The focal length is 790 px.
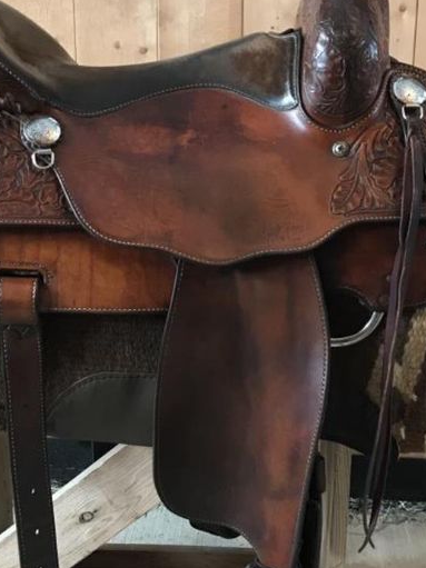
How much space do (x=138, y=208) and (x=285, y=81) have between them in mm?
225

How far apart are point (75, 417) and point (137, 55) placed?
900 mm

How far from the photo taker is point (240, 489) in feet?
2.98

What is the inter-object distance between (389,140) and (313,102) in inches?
3.7

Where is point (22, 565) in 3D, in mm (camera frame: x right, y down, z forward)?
(-230, 340, 947)

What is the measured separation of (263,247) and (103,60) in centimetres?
94

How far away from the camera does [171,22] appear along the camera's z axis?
160cm

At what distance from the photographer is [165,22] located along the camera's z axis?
161 cm

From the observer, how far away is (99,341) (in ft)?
3.22

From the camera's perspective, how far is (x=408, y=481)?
1892mm

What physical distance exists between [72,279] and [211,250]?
0.17 metres

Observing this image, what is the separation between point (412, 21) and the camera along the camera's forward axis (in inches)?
62.3

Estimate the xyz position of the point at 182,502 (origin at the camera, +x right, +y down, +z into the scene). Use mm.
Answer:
(-36, 260, 939)

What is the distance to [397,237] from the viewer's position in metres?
0.90

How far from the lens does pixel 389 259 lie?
35.5 inches

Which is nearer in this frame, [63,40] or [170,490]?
[170,490]

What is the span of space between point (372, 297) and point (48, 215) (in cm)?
38

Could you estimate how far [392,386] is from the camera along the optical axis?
2.91 ft

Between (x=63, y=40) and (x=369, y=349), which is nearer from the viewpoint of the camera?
(x=369, y=349)

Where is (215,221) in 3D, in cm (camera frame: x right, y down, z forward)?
(0, -7, 86)
